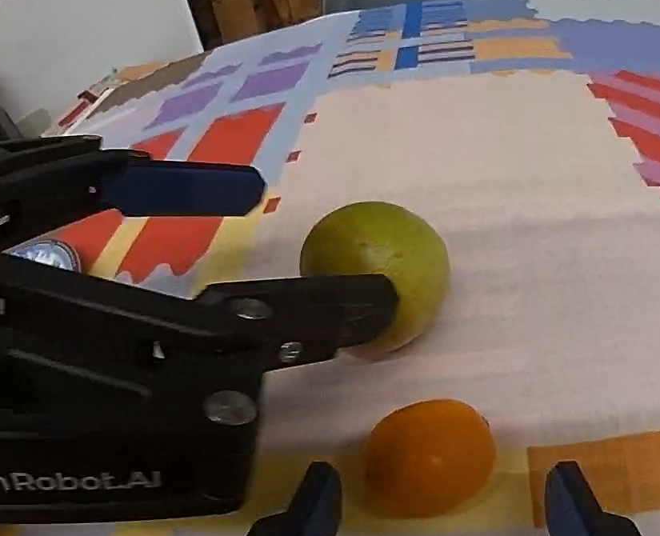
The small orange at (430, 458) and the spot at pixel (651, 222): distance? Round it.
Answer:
Around 6 inches, point to point.
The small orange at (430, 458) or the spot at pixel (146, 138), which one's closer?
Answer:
The small orange at (430, 458) is nearer.
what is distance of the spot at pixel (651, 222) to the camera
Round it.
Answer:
Approximately 7 inches.
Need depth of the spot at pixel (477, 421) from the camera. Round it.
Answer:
5 inches.
